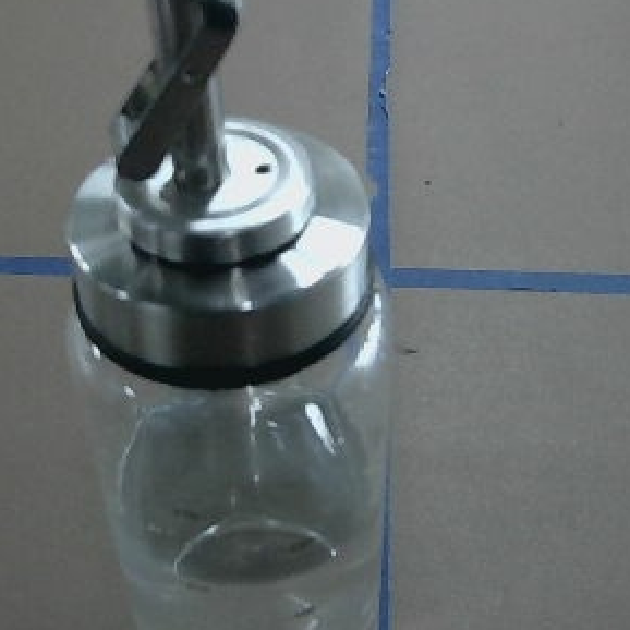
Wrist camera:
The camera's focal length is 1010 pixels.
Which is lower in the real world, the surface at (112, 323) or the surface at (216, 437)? the surface at (216, 437)
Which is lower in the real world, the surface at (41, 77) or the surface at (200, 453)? the surface at (41, 77)
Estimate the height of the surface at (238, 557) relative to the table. roughly 10.4cm
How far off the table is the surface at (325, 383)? roughly 14.1cm
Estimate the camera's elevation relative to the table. roughly 27.4cm
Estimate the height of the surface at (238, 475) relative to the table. roughly 12.5cm
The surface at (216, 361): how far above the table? roughly 15.3cm
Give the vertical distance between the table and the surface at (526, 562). roughly 0.0cm
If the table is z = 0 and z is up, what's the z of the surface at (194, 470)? roughly 12.7cm
